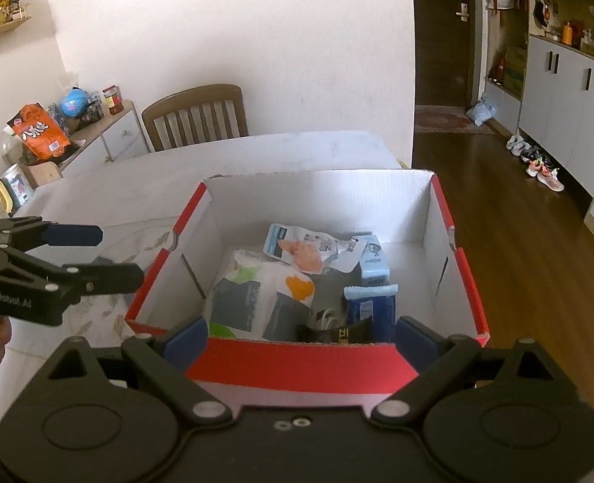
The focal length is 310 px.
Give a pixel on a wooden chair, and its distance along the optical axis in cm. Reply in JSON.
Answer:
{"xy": [196, 115], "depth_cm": 121.9}

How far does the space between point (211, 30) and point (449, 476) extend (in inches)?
53.99

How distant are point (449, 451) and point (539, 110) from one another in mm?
2735

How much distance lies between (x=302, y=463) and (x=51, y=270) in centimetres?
12.8

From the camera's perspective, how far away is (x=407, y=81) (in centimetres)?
115.4

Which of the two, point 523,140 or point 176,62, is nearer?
point 176,62

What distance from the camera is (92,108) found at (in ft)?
3.711

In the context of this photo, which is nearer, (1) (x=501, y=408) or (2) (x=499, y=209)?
(1) (x=501, y=408)

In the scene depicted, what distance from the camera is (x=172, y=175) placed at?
0.586 meters

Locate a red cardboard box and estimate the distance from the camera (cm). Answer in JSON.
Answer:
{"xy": [301, 365], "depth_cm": 21.0}

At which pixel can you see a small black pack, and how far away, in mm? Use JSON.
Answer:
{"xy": [339, 331], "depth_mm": 253}

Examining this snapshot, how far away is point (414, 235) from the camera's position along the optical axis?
376 millimetres

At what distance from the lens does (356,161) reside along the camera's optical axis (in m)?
0.551

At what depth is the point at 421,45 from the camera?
94.17 inches

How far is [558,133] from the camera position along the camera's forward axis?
1565mm

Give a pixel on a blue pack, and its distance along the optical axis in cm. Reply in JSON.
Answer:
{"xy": [370, 306], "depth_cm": 27.3}

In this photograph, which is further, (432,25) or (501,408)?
(432,25)

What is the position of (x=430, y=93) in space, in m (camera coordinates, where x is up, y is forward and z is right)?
(1.539, 2.731, 1.362)

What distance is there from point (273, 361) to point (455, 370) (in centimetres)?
16.3

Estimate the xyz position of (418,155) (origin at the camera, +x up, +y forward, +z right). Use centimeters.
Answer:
(65.0, 215.5, 91.4)

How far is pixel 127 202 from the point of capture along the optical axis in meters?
0.521
